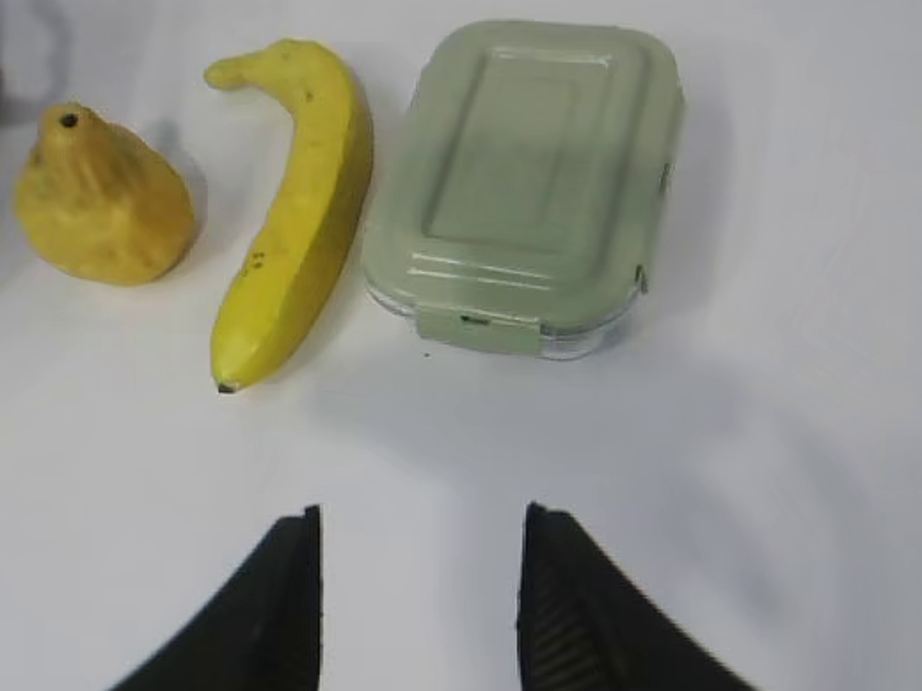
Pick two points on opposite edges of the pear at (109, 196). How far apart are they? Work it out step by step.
Actual span ≈ 6.6 cm
Opposite edges: (71, 274), (139, 135)
Apparent span = √((139 − 71)² + (274 − 135)²) = 155 px
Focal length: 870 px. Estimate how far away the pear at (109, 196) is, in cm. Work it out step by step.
Depth = focal length × actual span / apparent span = 870 × 6.6 / 155 = 37.0 cm
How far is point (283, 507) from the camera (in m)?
0.341
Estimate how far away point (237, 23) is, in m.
0.480
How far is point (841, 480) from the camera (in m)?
0.309
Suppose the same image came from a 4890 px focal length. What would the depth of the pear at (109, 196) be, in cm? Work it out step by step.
Depth = focal length × actual span / apparent span = 4890 × 6.6 / 155 = 208.2 cm
